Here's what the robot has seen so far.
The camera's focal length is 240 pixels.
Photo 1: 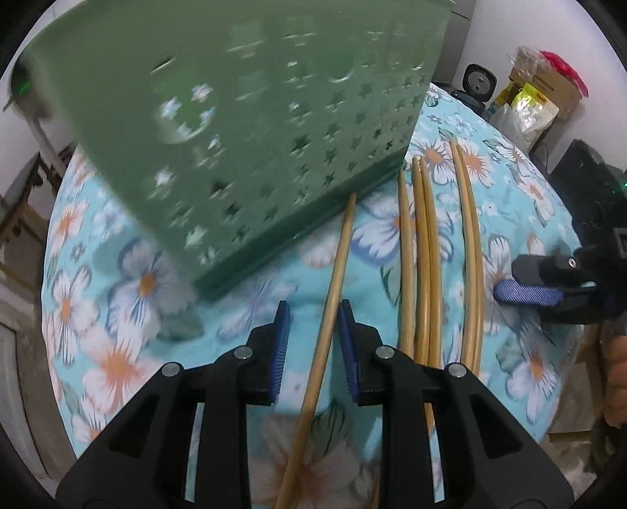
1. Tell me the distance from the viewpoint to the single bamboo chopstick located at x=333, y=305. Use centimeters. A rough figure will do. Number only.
12
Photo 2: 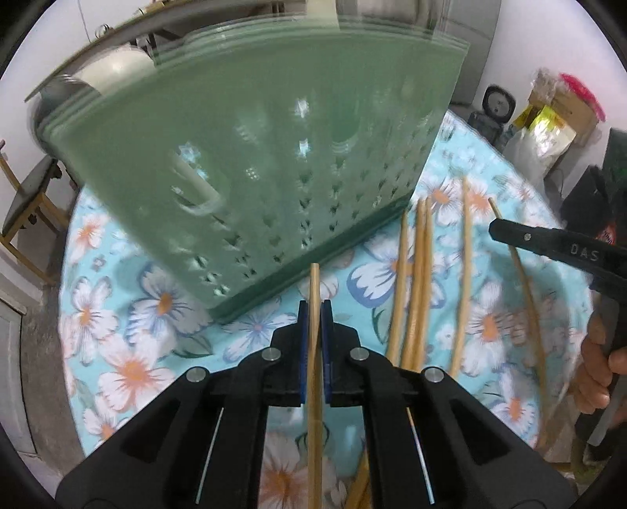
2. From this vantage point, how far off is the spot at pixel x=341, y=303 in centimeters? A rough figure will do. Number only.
15
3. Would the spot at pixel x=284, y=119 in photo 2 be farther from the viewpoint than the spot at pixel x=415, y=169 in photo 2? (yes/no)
No
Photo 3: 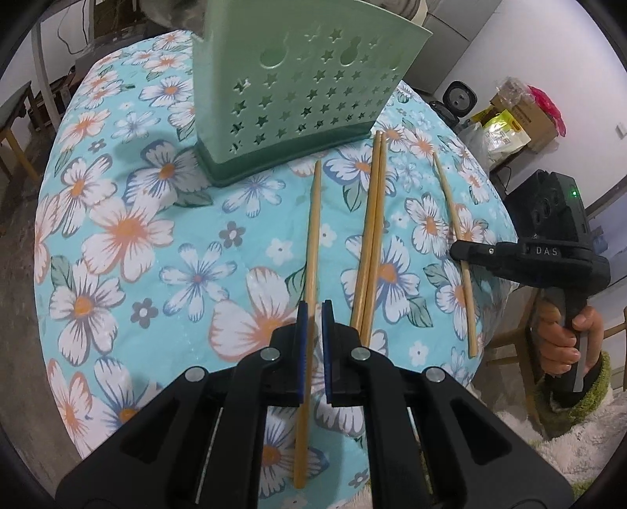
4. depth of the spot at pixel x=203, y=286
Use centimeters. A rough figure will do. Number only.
13
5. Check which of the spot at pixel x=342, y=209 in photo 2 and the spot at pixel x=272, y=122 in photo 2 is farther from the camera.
spot at pixel x=342, y=209 in photo 2
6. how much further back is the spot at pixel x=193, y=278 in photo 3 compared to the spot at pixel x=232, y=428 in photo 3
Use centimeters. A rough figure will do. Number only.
8
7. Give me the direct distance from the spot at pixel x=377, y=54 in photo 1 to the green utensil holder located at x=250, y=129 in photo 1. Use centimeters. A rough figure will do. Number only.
6
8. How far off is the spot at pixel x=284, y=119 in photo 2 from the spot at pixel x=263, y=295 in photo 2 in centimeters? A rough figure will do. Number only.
11
